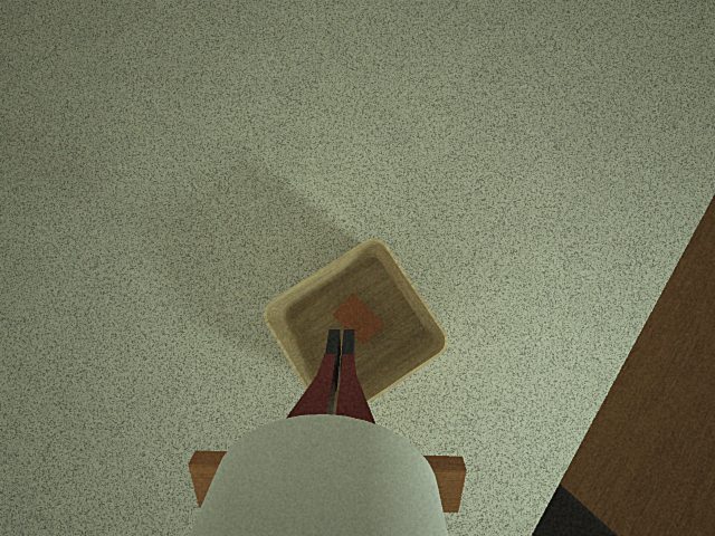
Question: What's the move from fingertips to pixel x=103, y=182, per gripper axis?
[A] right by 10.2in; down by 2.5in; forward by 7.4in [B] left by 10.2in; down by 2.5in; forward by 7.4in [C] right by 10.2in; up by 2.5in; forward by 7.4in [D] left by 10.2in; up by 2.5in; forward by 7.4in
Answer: D

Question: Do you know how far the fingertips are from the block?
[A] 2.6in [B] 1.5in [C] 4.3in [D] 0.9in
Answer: C

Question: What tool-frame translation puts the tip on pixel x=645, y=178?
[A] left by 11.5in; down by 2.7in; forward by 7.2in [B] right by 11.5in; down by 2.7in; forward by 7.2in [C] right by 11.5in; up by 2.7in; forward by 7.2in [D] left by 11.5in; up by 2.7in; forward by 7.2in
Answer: C

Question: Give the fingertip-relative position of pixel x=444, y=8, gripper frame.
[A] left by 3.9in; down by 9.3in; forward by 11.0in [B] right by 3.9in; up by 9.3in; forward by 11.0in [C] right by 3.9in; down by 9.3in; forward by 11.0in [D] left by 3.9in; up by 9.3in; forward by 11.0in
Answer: B

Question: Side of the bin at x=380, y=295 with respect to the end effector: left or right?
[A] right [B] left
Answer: A

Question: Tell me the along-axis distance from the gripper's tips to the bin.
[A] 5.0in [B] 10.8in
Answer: A

